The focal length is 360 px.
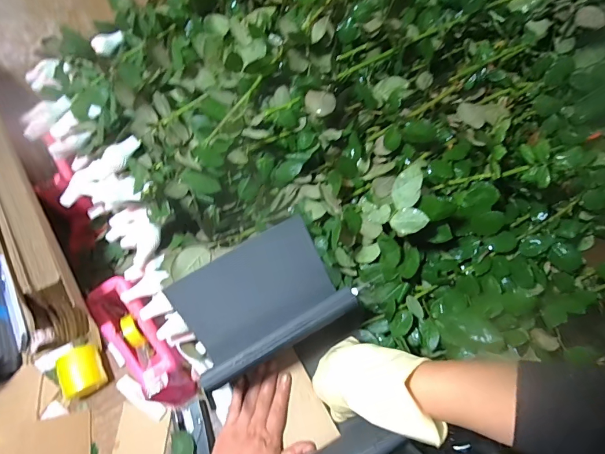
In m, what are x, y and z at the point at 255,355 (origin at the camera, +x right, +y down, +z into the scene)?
(-0.056, 0.153, 0.435)

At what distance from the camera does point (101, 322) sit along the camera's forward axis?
54.6 centimetres

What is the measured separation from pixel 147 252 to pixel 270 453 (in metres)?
0.335

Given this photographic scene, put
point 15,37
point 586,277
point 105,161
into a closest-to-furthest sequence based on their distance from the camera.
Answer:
point 105,161 → point 586,277 → point 15,37

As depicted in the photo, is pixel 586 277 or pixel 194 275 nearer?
pixel 194 275

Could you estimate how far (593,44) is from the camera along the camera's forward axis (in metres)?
0.695

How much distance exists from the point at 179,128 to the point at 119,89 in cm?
9.9

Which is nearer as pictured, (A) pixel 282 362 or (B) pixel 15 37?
(A) pixel 282 362

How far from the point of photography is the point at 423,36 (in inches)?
23.93

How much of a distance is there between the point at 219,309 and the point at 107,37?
1.787ft

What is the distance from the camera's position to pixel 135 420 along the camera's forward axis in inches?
22.75

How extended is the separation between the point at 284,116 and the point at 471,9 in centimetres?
37.9

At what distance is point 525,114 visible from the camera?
2.069 ft

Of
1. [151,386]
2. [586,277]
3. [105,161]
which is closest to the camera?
[151,386]

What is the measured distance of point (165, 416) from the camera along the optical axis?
580 millimetres

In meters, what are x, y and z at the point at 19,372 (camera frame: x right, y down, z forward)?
(-0.466, 0.239, 0.599)

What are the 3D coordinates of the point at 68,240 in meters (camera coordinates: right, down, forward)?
(-0.413, 0.023, 0.640)

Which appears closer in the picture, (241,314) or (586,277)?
(241,314)

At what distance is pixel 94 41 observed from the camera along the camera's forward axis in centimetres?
66.7

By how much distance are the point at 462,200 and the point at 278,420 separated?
427mm

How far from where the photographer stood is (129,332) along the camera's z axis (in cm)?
53.4

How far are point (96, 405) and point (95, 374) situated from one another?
60mm

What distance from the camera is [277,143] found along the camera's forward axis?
1.922 feet
